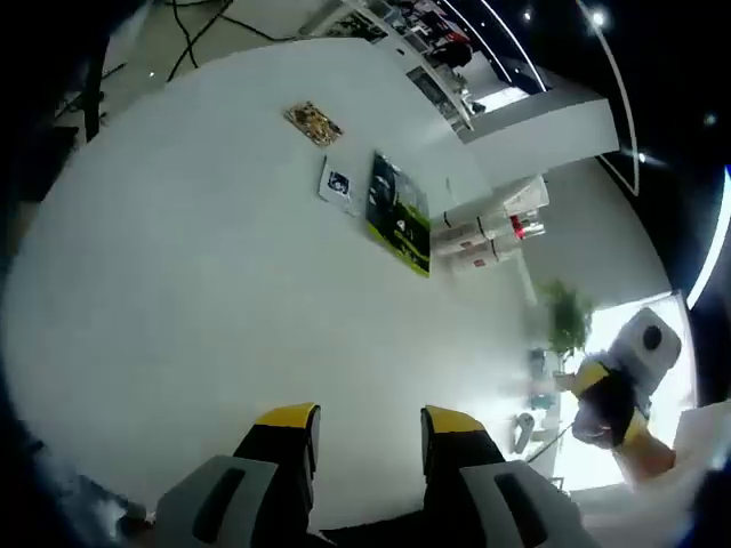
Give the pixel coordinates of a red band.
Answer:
[520, 227]

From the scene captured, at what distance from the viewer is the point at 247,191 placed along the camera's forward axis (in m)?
0.147

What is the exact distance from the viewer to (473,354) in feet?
1.209

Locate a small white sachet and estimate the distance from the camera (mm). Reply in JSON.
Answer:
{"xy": [336, 182], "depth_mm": 217}

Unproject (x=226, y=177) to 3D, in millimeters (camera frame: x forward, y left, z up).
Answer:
(135, 106, 87)

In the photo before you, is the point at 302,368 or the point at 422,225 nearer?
the point at 302,368

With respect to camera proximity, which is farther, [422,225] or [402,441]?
[422,225]

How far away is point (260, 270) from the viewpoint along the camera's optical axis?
5.83 inches

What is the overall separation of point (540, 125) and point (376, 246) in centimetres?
279.9

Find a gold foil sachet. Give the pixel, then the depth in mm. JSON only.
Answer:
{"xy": [312, 121], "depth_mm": 207}

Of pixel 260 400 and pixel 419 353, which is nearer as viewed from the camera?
pixel 260 400

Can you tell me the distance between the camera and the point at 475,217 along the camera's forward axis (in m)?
0.284

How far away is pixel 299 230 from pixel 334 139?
135 mm

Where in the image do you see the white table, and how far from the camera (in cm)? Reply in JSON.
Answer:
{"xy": [206, 298], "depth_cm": 11.7}

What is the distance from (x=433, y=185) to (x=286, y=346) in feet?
1.256

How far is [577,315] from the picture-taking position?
81.9 centimetres

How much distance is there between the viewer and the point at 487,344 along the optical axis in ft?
1.410

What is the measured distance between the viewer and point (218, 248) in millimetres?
128

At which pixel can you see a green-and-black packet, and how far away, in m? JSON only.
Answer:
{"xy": [396, 214], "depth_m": 0.276}

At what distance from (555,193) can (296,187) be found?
3558 millimetres

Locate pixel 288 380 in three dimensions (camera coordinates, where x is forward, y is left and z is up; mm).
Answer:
(146, 56, -55)

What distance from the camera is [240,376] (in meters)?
0.123
